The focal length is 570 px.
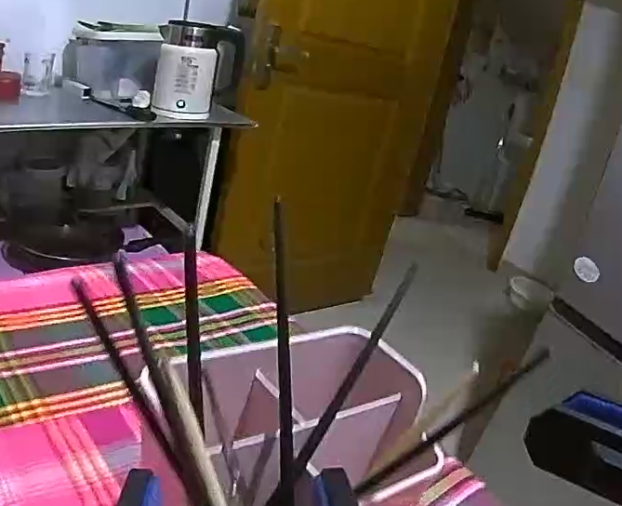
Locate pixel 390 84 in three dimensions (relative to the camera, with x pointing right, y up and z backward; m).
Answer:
(0.279, 0.577, -1.881)

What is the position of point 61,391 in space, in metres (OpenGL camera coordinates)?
(-0.197, -0.107, -0.413)

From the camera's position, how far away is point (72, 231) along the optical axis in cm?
135.4

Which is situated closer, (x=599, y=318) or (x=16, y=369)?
(x=16, y=369)

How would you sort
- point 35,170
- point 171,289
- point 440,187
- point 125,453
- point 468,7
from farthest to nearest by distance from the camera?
1. point 440,187
2. point 468,7
3. point 35,170
4. point 171,289
5. point 125,453

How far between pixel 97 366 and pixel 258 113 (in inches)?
47.78

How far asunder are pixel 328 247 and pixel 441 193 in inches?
79.59

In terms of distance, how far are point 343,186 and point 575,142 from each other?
5.025 feet

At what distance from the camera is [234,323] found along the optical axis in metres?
0.582

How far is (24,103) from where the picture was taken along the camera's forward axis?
4.072ft

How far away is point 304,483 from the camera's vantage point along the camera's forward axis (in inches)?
10.73

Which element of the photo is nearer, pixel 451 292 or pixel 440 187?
pixel 451 292

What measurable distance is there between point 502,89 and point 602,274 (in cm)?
317.8

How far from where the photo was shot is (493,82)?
3800 millimetres

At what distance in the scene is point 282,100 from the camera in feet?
5.256

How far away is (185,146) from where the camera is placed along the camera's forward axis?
1633mm

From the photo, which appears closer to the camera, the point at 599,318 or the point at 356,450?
the point at 356,450

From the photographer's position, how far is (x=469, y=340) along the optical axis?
7.379 ft

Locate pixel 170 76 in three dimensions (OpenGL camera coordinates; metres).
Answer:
(-0.318, 0.424, -1.280)

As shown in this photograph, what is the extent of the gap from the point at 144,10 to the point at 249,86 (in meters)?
0.440

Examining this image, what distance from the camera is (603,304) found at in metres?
1.057

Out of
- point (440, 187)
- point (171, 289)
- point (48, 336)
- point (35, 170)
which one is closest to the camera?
point (48, 336)

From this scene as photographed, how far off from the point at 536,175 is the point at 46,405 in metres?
2.957
